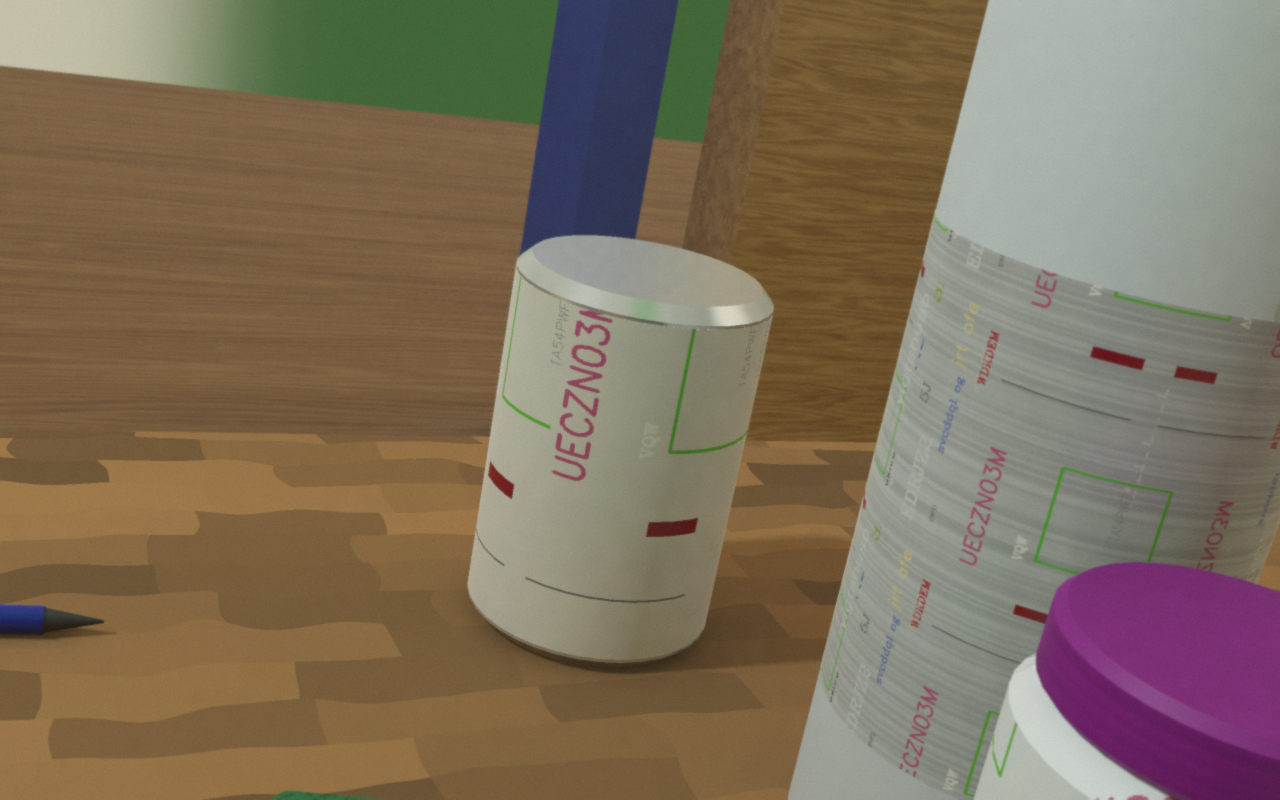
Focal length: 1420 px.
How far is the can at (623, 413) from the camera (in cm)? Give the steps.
True span ~ 12.5 cm
Edges: (581, 664), (652, 242)
Apparent span = sqrt((652 - 581)**2 + (664 - 242)**2) = 428 px
Distance from the camera = focal length * true span / apparent span = 1420 * 12.5 / 428 = 41.5 cm
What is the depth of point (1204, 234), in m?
0.260
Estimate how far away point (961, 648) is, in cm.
29.8
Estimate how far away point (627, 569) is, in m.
0.394
